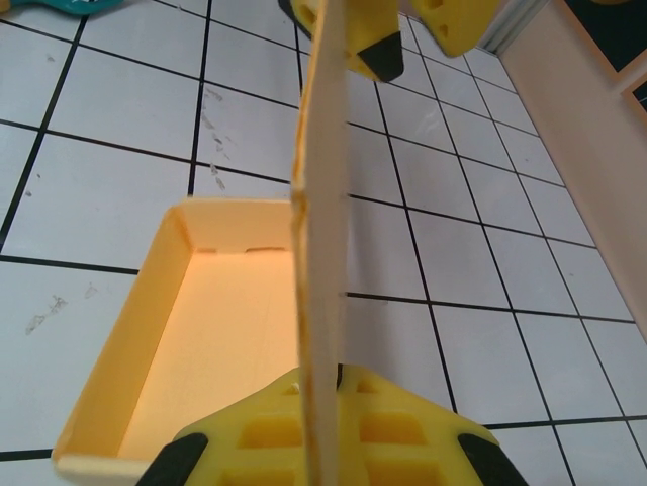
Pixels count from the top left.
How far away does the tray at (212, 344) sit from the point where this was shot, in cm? 22.2 cm
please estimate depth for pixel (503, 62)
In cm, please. 74.4 cm
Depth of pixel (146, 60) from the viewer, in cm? 34.4 cm
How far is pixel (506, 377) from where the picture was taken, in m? 0.334 m
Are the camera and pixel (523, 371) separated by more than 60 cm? no
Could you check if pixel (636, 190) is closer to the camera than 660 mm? yes
